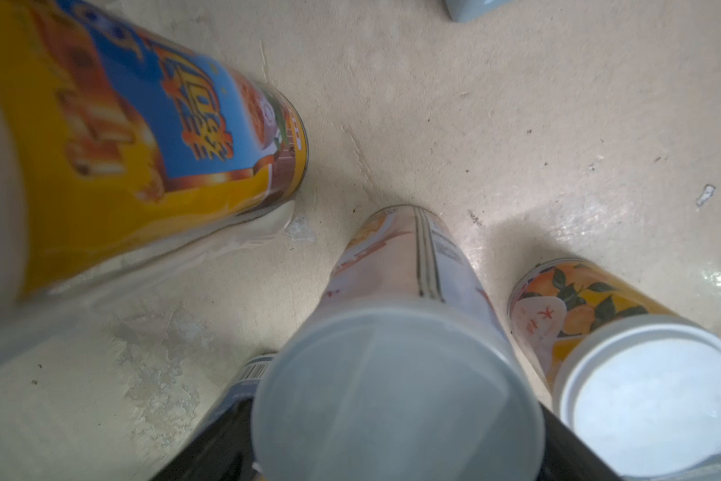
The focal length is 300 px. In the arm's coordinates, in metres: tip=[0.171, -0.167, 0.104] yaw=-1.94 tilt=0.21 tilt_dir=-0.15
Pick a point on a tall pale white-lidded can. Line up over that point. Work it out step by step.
Tall pale white-lidded can: at (397, 401)
Spot straight below the gripper: (398, 291)
Error right in the picture: about 0.003 m
Error up in the picture: about 0.029 m (measured in the arm's xy plane; from this camera angle, the point appears below the landing spot)
Picture right, in the arm's axes = (cos(yaw), sin(yaw)) = (cos(-1.94), sin(-1.94)) = (-0.361, -0.933)
Picture up, in the arm's axes = (-sin(yaw), cos(yaw)) = (0.933, -0.361)
Move = error right * picture right + error up * picture up = 0.003 * (-0.361, -0.933) + 0.029 * (0.933, -0.361) = (0.026, -0.013) m
Target = tip + move = (0.171, -0.167) + (0.026, -0.013) = (0.197, -0.180) m
Distance to move = sqrt(0.026^2 + (-0.013)^2) = 0.029 m
Lined up before the move (within 0.02 m)? 0.029 >= 0.02, so no
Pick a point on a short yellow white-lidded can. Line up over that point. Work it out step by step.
Short yellow white-lidded can: at (644, 394)
Spot straight below the gripper: (398, 291)
Error right in the picture: about 0.092 m
Error up in the picture: about -0.004 m
Picture right, in the arm's axes = (cos(yaw), sin(yaw)) = (cos(-1.94), sin(-1.94)) = (-0.361, -0.933)
Picture up, in the arm's axes = (-sin(yaw), cos(yaw)) = (0.933, -0.361)
Move = error right * picture right + error up * picture up = 0.092 * (-0.361, -0.933) + (-0.004) * (0.933, -0.361) = (-0.037, -0.084) m
Target = tip + move = (0.171, -0.167) + (-0.037, -0.084) = (0.134, -0.251) m
Distance to move = sqrt((-0.037)^2 + (-0.084)^2) = 0.092 m
Lined up before the move (within 0.02 m)? 0.092 >= 0.02, so no
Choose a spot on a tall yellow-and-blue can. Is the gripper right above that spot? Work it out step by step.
Tall yellow-and-blue can: at (140, 139)
Spot straight below the gripper: (398, 291)
Error right in the picture: about -0.053 m
Error up in the picture: about 0.078 m
Picture right, in the arm's axes = (cos(yaw), sin(yaw)) = (cos(-1.94), sin(-1.94)) = (-0.361, -0.933)
Picture up, in the arm's axes = (-sin(yaw), cos(yaw)) = (0.933, -0.361)
Move = error right * picture right + error up * picture up = -0.053 * (-0.361, -0.933) + 0.078 * (0.933, -0.361) = (0.092, 0.021) m
Target = tip + move = (0.171, -0.167) + (0.092, 0.021) = (0.263, -0.146) m
Distance to move = sqrt(0.092^2 + 0.021^2) = 0.094 m
Lined up (within 0.02 m)? 0.094 >= 0.02, so no
